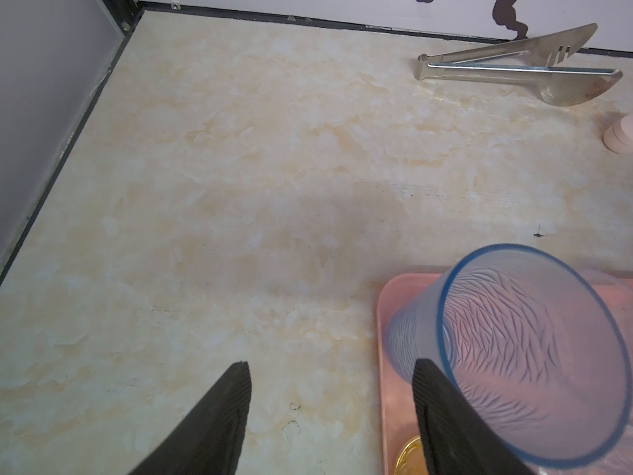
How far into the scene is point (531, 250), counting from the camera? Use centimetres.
12.4 centimetres
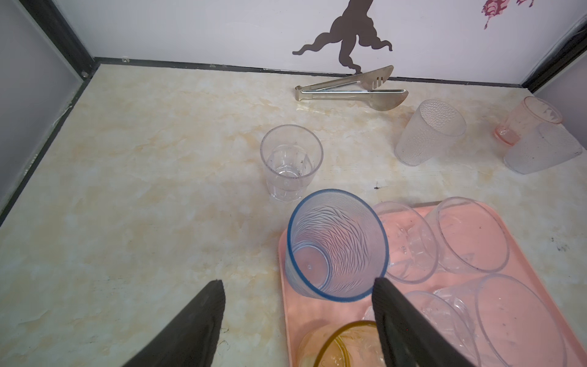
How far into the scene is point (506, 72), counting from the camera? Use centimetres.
61.1 centimetres
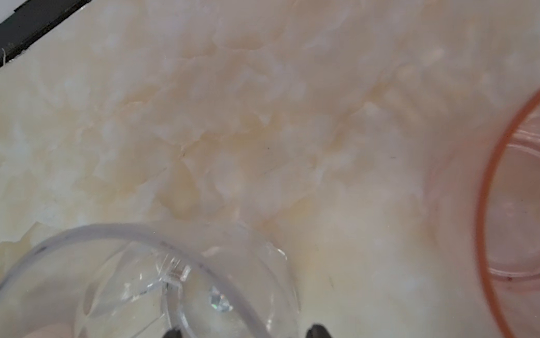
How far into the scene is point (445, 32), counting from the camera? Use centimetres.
14.9 centimetres
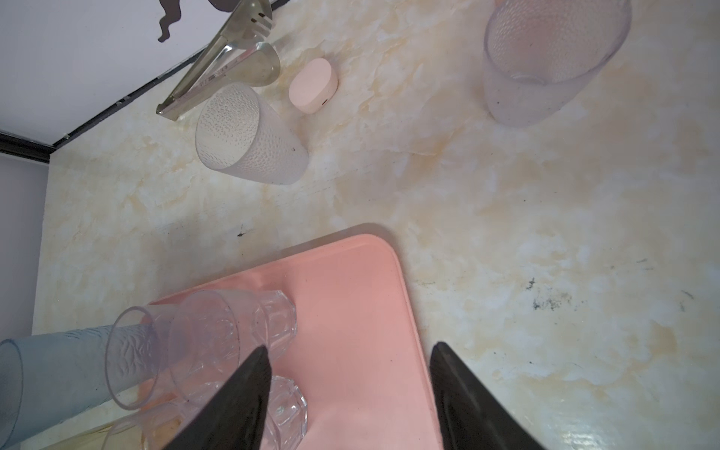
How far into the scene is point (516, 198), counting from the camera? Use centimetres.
21.6 centimetres
